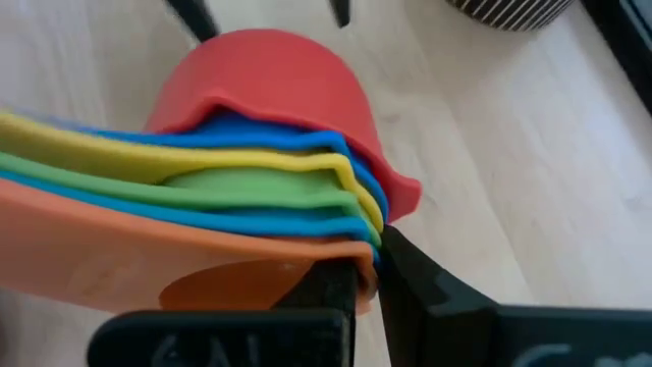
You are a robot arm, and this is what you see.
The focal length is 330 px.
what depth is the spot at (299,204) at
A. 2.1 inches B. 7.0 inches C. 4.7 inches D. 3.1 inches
D
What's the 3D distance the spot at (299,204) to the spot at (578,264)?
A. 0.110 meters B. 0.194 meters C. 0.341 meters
B
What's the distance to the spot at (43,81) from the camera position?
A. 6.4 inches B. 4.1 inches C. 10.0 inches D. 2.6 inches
A
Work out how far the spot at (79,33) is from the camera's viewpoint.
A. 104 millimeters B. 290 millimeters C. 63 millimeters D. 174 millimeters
D
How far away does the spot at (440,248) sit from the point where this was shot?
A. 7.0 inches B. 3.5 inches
A
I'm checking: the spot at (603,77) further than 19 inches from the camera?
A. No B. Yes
A
